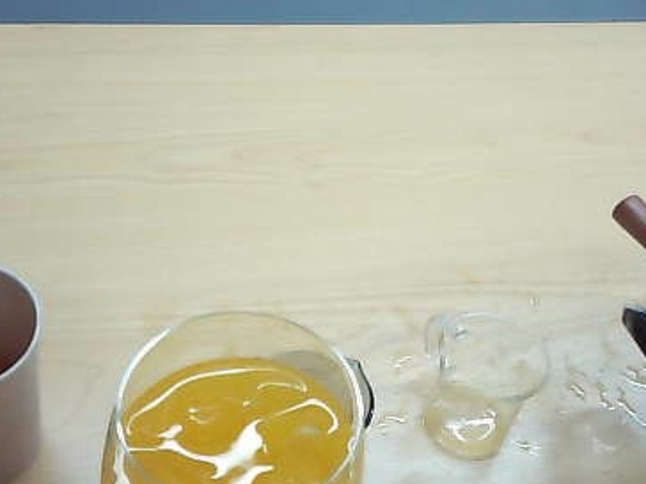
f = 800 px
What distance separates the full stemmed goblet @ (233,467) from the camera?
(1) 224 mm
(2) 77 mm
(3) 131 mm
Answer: 1
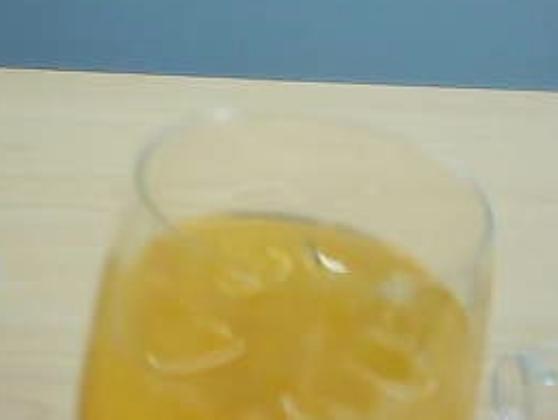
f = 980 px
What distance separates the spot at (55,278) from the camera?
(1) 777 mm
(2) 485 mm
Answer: 2
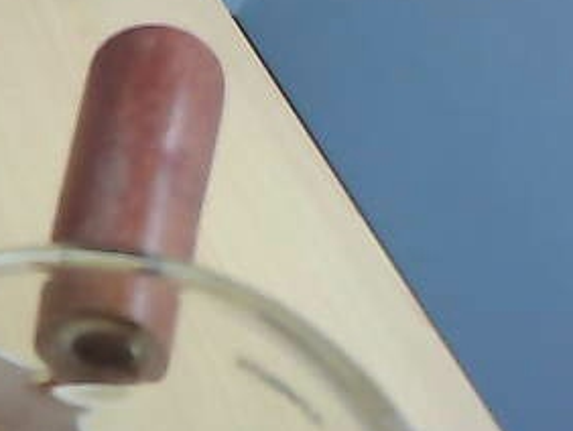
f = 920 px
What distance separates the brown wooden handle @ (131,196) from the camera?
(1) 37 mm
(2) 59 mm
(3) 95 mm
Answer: 3
